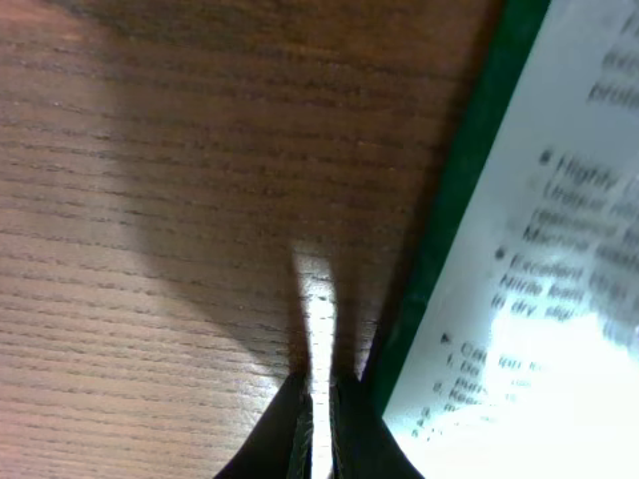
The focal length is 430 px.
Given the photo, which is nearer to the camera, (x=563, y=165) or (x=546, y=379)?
(x=563, y=165)

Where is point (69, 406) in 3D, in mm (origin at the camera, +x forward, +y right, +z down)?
(98, -57, 38)

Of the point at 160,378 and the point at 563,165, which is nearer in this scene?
the point at 563,165

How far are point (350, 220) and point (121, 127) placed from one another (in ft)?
0.130

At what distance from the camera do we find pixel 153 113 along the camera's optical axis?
66mm

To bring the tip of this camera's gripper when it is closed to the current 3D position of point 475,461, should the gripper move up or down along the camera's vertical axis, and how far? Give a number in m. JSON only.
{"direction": "down", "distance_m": 0.017}

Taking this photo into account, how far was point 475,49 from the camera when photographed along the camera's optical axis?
0.199ft

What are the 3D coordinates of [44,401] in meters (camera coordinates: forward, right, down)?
(0.098, -0.063, 0.037)

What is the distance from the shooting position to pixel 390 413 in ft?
0.307

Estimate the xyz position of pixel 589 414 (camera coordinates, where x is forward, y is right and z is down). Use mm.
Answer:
(89, 56, 37)

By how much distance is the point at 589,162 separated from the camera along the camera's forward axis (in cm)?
6.5

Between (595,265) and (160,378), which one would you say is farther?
(160,378)

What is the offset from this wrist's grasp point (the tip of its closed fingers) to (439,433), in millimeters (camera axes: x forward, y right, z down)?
(0, 27, 9)

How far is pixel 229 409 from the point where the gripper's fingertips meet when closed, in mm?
20

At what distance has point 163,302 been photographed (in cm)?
8.4

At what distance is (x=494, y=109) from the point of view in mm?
62

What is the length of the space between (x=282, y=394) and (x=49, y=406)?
0.193 feet

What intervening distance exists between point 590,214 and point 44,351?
107mm

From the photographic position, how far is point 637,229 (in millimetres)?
70

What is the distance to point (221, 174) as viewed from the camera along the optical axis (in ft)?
0.233

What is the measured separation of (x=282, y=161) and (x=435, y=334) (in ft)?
0.143

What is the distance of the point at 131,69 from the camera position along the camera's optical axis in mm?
63

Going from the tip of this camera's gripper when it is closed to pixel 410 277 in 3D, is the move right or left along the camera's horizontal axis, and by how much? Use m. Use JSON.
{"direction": "right", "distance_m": 0.017}

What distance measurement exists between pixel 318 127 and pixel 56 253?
0.053m

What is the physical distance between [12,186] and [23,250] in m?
0.013
